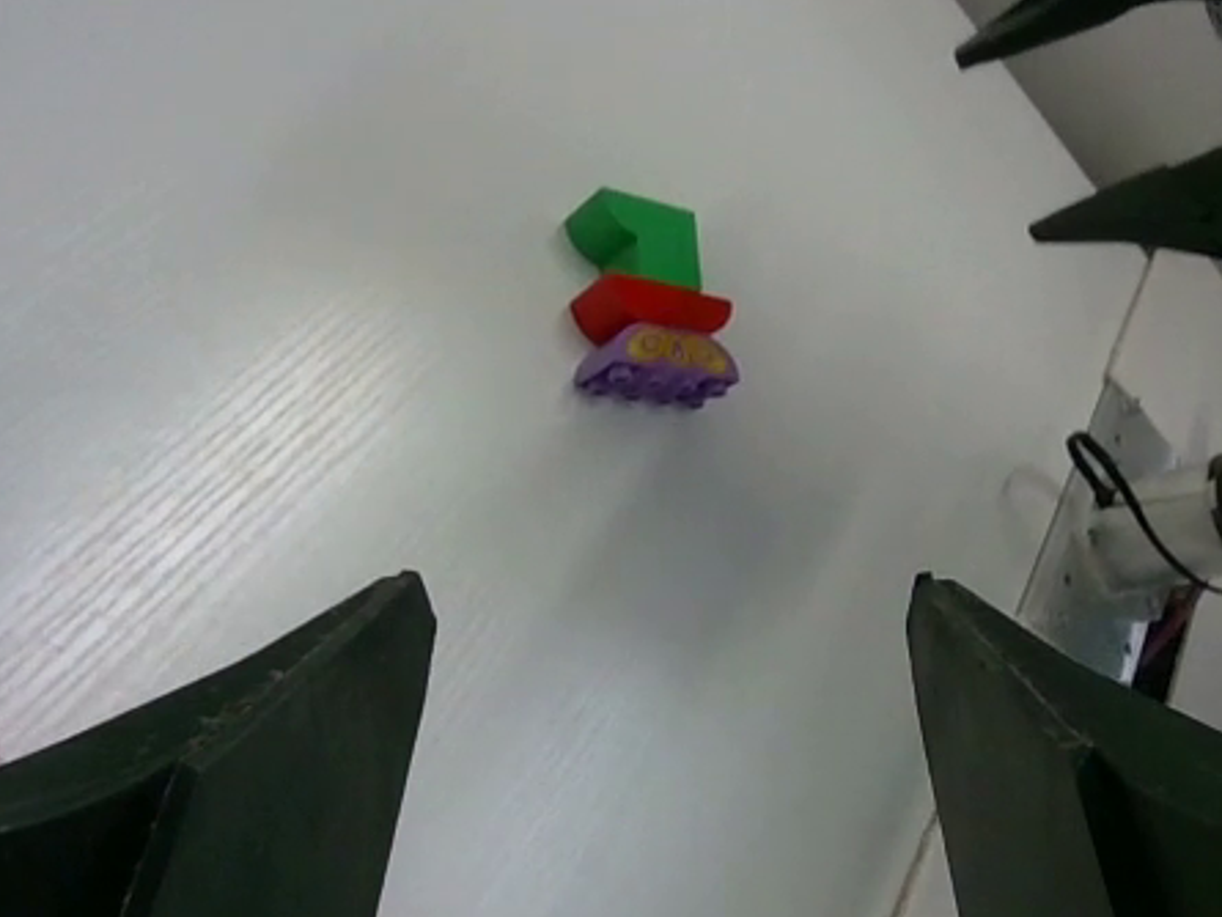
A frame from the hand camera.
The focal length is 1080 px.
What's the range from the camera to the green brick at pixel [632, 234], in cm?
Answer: 44.6 cm
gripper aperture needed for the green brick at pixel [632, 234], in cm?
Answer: 3.3 cm
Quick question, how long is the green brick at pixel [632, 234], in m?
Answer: 0.056 m
